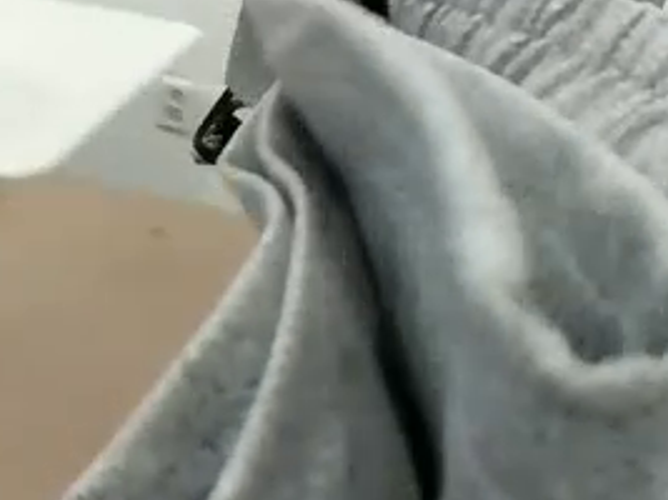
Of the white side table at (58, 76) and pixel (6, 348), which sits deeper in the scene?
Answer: white side table at (58, 76)
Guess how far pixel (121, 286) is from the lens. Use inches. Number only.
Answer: 26.6
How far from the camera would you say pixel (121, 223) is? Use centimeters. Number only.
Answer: 75.6
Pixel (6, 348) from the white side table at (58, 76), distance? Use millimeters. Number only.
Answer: 519
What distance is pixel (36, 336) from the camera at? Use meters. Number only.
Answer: 0.606
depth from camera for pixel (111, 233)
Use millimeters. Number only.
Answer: 742
